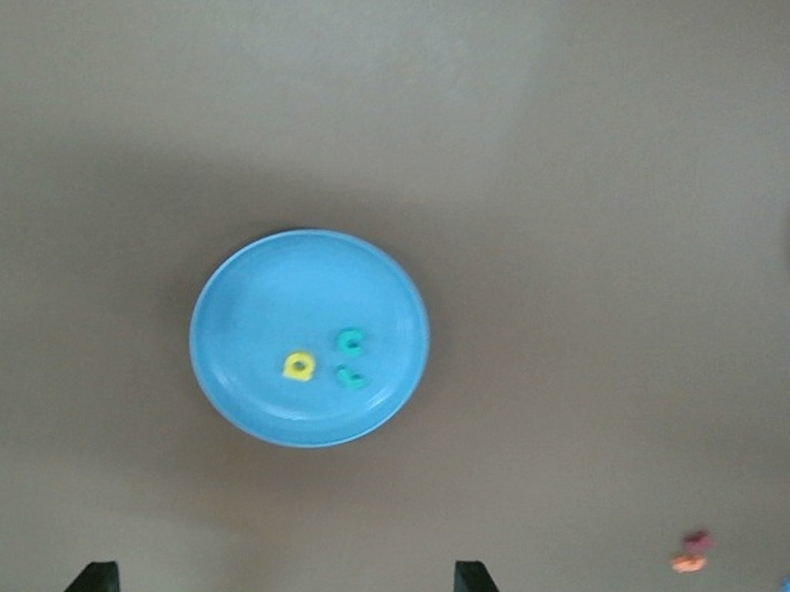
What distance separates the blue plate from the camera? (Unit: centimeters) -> 49.6
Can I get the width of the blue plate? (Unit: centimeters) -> 19.9
